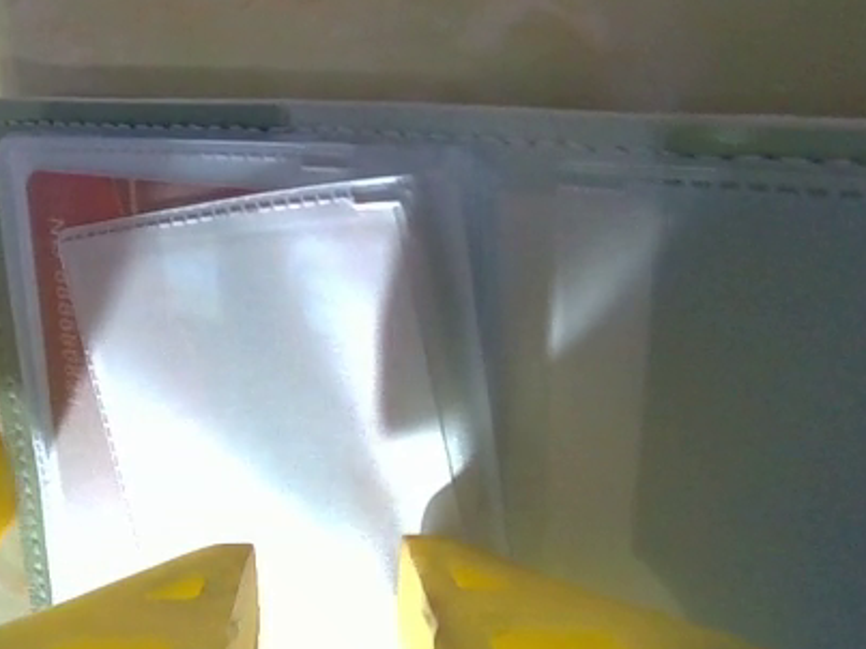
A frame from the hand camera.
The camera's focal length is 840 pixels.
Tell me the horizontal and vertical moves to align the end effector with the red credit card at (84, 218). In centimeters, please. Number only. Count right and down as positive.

-3.3, -2.8

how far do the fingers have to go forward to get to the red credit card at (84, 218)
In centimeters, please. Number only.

3.8

